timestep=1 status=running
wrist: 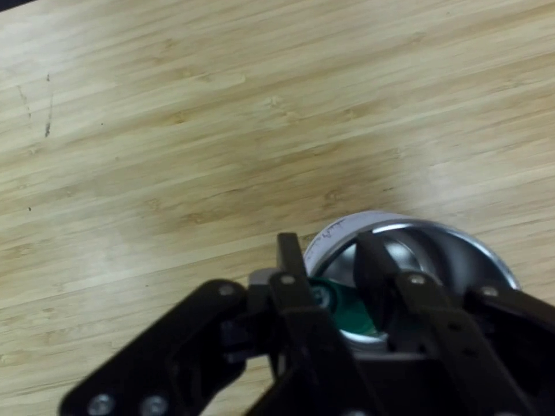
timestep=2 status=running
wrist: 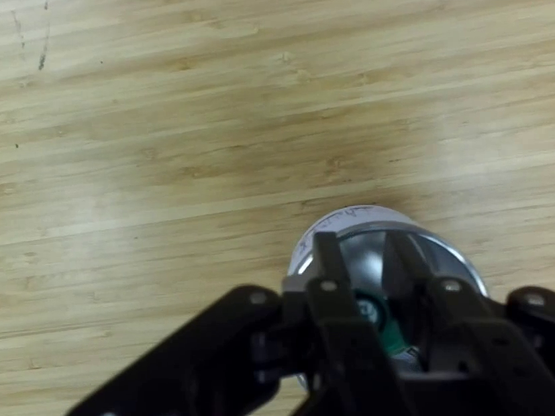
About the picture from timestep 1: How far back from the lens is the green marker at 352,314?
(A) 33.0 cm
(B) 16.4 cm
B
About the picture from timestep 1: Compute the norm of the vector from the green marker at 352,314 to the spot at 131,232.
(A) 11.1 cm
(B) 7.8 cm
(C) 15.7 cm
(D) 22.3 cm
C
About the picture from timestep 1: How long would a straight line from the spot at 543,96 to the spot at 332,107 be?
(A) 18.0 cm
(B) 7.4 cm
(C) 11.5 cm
C
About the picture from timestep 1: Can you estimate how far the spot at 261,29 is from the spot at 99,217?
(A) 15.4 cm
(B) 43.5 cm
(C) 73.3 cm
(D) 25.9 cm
A
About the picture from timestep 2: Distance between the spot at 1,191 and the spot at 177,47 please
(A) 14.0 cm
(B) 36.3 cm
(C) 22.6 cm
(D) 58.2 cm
A
